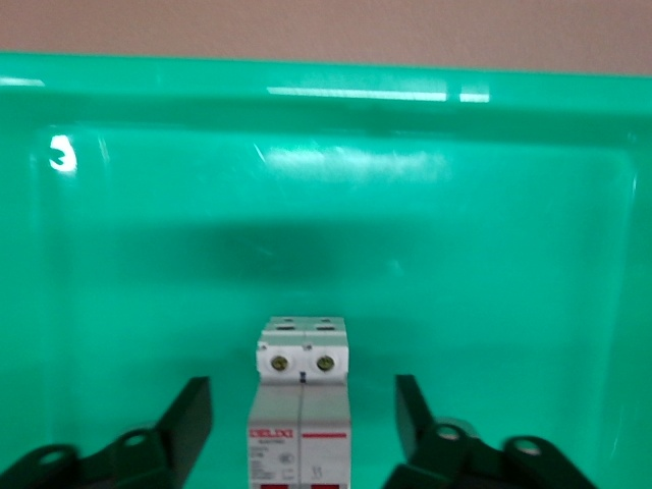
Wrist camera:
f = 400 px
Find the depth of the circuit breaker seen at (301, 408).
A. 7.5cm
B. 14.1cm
B
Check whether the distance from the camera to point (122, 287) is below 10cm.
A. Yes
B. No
B
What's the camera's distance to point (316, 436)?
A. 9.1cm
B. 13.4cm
B
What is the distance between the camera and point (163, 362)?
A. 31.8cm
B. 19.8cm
B
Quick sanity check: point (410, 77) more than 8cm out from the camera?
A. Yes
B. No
A
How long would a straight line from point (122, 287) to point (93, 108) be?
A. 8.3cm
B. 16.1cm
A
